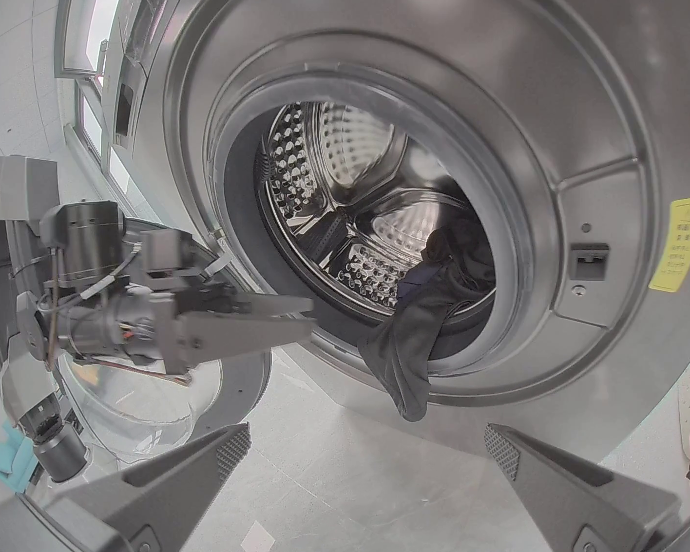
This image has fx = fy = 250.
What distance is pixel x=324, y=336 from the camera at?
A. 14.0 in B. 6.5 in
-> A
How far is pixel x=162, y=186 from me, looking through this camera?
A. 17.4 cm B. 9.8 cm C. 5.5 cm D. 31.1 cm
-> D
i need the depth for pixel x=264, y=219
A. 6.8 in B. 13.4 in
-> B
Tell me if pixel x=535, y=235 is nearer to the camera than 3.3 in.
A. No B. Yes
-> A
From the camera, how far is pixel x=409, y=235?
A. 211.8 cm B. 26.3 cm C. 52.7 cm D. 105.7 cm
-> C
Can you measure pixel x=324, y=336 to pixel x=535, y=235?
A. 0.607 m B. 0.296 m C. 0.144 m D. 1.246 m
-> B
